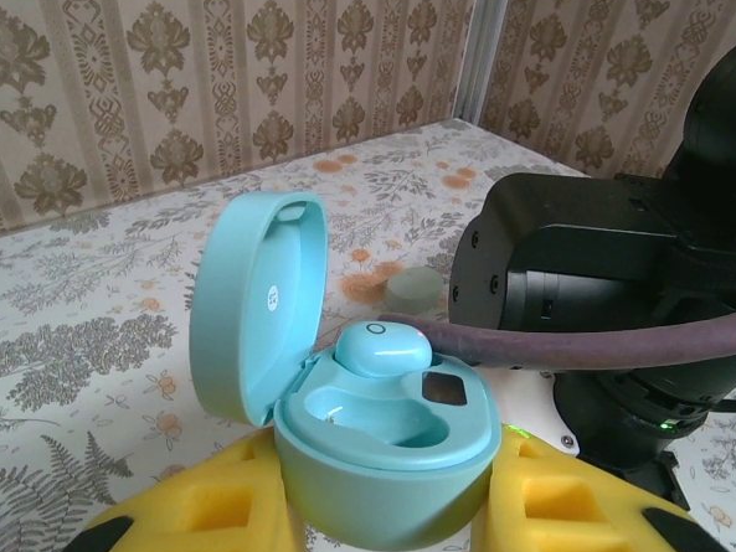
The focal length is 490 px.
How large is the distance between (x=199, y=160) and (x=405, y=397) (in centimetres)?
61.6

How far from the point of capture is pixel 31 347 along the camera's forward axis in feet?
1.25

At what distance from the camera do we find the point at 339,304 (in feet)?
1.49

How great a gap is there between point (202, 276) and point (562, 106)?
87.3 centimetres

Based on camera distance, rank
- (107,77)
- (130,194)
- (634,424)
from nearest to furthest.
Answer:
(634,424)
(107,77)
(130,194)

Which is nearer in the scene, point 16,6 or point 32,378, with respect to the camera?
point 32,378

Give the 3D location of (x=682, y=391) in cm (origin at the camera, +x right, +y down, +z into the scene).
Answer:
(12.3, 4.5, 18.6)

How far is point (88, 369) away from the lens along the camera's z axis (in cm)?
36.8

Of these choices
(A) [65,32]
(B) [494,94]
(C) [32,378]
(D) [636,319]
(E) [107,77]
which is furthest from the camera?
(B) [494,94]

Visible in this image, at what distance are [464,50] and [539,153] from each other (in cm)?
23.1

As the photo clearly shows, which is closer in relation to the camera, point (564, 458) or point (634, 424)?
point (564, 458)

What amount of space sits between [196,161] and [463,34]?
1.735ft

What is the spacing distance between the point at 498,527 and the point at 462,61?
944 mm

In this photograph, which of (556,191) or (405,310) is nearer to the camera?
(556,191)

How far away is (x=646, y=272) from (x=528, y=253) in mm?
43

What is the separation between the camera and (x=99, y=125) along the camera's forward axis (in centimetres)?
53.4

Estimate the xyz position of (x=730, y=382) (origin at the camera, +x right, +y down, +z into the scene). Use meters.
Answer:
(0.139, 0.041, 0.180)

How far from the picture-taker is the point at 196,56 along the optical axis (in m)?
0.56

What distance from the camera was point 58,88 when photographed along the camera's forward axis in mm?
491

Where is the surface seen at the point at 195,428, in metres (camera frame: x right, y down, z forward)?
(-0.121, 0.107, 0.338)

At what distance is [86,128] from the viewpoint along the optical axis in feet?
1.73

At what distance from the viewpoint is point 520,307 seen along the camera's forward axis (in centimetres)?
15.2

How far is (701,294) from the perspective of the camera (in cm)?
15.8
